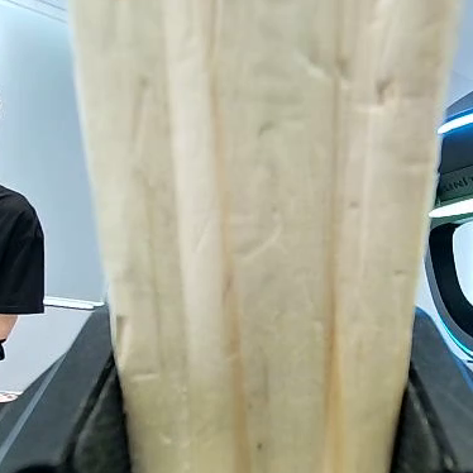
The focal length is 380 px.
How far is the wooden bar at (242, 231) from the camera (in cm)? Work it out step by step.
True size ≈ 4.8 cm
Endpoints: (100, 231), (424, 231)
Apparent size = 424 − 100 = 324 px
Distance from the camera = focal length × true size / apparent size = 380 × 4.8 / 324 = 5.6 cm
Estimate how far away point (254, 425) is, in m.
0.062
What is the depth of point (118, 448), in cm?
6.1
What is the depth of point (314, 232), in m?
0.056
